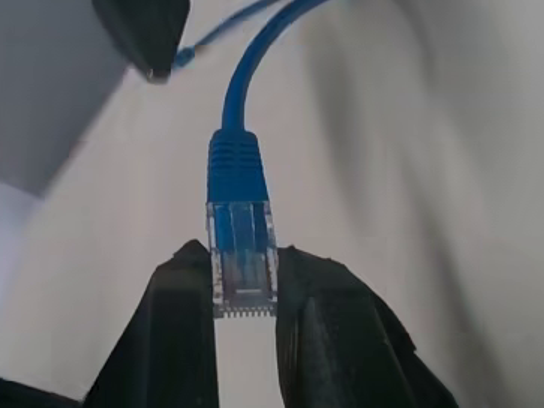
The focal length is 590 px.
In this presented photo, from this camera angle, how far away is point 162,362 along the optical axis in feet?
0.217

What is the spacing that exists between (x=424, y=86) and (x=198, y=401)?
17.3 centimetres

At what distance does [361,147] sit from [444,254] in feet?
0.215

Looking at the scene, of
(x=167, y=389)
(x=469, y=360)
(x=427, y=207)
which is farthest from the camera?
(x=427, y=207)

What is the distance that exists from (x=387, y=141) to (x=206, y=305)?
153mm

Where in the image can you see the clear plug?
(243, 266)

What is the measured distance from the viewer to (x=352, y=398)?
64 mm

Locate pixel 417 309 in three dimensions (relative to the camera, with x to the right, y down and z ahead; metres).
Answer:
(0.041, 0.030, 0.175)

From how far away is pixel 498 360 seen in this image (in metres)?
0.148

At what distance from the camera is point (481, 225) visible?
169mm

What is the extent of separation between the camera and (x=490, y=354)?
0.151 meters

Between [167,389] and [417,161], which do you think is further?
[417,161]

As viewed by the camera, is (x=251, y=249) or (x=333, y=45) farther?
(x=333, y=45)

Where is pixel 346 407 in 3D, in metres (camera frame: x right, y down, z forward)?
(0.008, 0.022, 0.064)

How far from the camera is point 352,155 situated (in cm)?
23.1

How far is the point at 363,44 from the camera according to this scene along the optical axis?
254 mm

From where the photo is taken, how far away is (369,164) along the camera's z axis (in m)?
0.221

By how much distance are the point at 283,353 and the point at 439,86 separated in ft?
0.476
